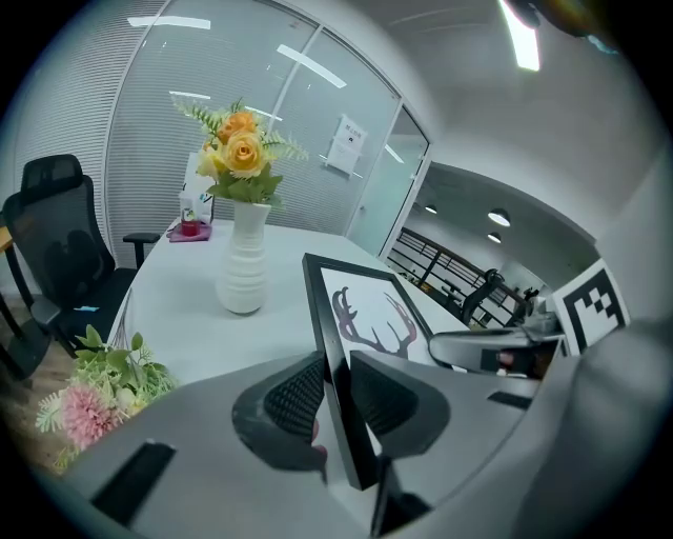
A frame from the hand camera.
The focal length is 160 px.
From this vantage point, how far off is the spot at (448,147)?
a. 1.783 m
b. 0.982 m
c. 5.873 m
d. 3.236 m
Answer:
a.
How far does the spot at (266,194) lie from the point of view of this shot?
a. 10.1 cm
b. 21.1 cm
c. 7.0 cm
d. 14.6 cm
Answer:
b.
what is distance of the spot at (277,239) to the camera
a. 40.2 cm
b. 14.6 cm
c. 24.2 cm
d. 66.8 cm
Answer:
d.
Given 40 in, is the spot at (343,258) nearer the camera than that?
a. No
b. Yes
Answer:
b.
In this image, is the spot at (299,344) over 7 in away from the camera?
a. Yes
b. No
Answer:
a.
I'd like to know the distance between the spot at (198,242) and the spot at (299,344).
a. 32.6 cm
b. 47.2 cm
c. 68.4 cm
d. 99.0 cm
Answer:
b.
